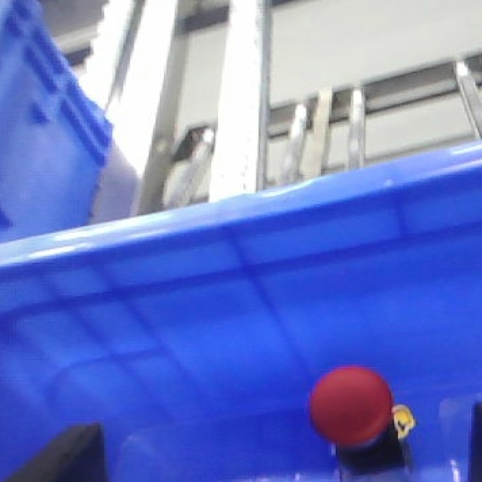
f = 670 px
The span of the red button from edge to edge is 4 cm.
The estimated depth of the red button from the camera is 30 cm.
